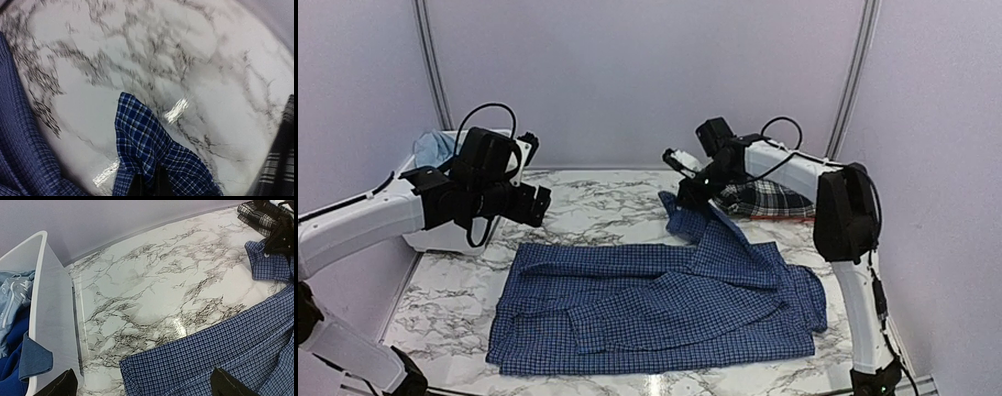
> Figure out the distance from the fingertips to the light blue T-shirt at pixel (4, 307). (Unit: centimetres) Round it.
~32 cm
